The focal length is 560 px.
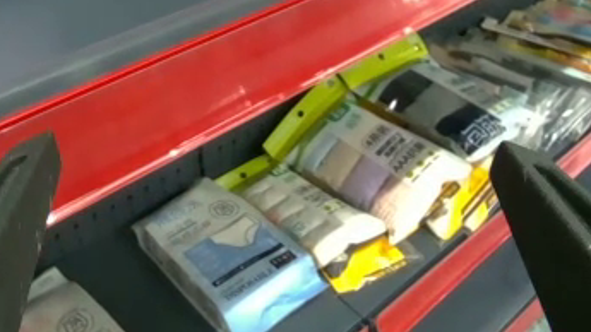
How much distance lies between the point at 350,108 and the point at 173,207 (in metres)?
0.27

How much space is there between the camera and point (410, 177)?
27.01 inches

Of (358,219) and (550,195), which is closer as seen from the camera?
(550,195)

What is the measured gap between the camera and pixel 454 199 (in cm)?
70.0

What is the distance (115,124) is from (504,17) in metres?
1.02

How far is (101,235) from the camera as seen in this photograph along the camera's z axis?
2.230 ft

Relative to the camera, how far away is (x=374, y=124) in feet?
2.46

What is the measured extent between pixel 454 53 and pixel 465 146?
0.30 metres

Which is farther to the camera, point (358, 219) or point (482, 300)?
point (482, 300)

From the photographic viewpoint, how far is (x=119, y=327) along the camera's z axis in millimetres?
549

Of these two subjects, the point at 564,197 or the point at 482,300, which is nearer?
the point at 564,197

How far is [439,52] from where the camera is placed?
939 mm

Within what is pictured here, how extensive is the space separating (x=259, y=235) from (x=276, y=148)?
182 mm

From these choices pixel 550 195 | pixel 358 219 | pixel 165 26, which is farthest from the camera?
pixel 358 219

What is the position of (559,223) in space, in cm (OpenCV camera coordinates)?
(4.7, 1.0, 10.7)

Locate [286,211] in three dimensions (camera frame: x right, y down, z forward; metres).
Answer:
(-0.012, 0.055, 0.681)

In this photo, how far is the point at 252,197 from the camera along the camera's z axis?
0.71 meters

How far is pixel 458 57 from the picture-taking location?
940 mm

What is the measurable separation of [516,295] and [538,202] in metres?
1.08

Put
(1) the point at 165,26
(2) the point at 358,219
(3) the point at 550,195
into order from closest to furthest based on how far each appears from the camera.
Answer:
(3) the point at 550,195
(1) the point at 165,26
(2) the point at 358,219

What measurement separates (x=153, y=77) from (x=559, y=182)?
14.9 centimetres

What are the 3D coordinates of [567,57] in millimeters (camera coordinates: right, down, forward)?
(447, -179, 987)

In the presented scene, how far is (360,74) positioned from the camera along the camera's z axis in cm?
80.3
